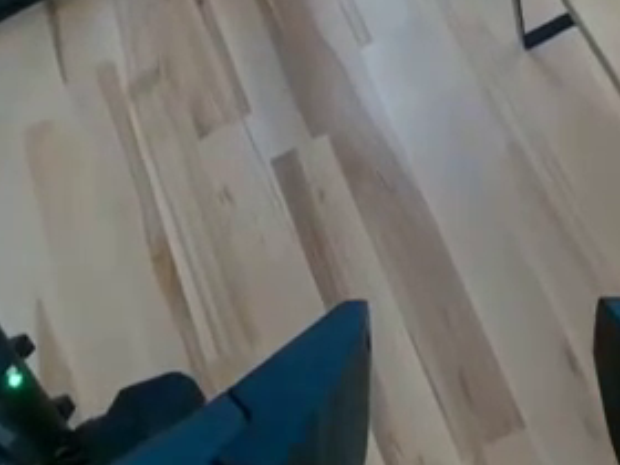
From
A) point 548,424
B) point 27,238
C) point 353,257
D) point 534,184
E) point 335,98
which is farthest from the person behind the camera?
point 27,238

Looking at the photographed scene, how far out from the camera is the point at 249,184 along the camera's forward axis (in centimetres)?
51.0

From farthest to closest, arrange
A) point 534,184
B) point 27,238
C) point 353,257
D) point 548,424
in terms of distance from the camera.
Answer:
point 27,238, point 353,257, point 534,184, point 548,424

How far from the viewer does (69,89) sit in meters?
0.581

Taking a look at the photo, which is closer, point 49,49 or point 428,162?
point 428,162

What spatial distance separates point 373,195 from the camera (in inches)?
18.78

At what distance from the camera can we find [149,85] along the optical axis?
0.557 metres

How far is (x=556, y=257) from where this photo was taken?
1.401 ft

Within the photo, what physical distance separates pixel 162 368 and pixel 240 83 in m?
0.206

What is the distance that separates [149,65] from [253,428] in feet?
1.726

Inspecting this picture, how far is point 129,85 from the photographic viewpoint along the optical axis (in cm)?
56.3

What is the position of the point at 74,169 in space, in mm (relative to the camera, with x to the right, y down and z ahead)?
(-170, -47, 561)

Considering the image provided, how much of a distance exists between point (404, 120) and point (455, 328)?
0.474ft

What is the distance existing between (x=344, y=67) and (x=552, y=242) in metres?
0.191

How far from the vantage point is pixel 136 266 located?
0.524 metres

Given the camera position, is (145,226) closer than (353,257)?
No

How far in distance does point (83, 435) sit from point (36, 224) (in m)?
0.243

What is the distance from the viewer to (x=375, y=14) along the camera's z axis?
1.664ft

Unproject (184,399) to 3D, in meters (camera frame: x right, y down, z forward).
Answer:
(-0.062, 0.085, 0.384)

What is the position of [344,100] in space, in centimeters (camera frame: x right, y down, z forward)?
(2.5, -9.2, 50.0)

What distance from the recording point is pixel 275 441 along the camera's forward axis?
6.6 centimetres

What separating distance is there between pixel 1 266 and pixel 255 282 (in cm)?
20.0

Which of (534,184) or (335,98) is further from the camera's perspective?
(335,98)
